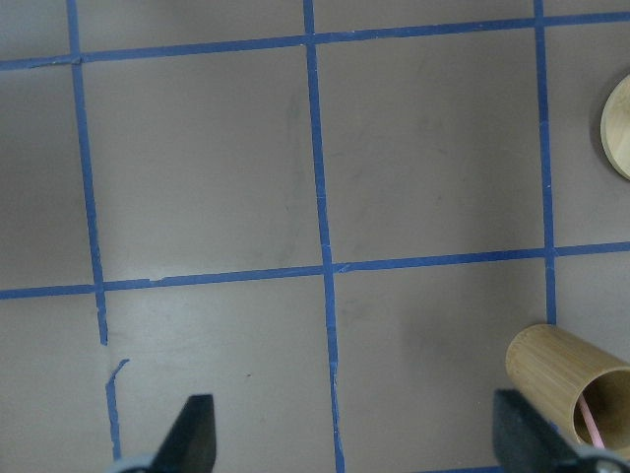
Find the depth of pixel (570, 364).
approximately 40.2 cm
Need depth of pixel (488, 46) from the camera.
approximately 47.2 cm
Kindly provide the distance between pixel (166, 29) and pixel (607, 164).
approximately 48.2 cm
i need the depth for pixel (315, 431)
approximately 50.5 cm
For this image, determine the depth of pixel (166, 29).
approximately 47.0 cm
